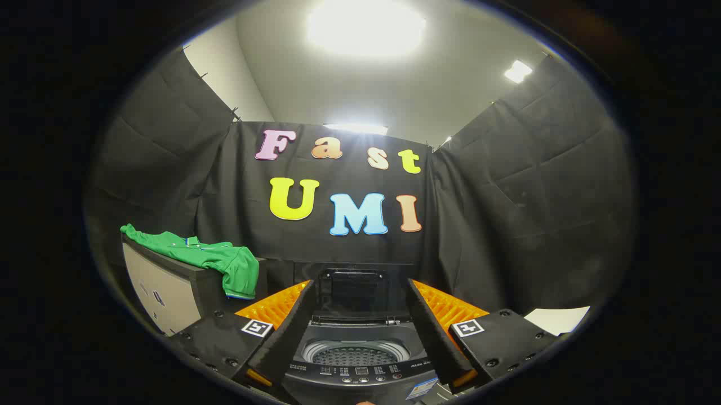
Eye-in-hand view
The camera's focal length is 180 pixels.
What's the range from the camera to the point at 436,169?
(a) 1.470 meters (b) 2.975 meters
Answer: a
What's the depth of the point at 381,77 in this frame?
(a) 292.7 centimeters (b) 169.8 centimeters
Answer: b
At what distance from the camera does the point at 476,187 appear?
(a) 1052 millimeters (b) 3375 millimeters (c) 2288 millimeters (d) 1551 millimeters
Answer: a
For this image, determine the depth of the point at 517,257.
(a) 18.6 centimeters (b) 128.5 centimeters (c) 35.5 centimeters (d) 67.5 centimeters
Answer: d
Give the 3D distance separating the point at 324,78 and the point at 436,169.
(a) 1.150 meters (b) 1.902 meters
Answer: b
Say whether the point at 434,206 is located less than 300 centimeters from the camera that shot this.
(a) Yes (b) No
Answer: a
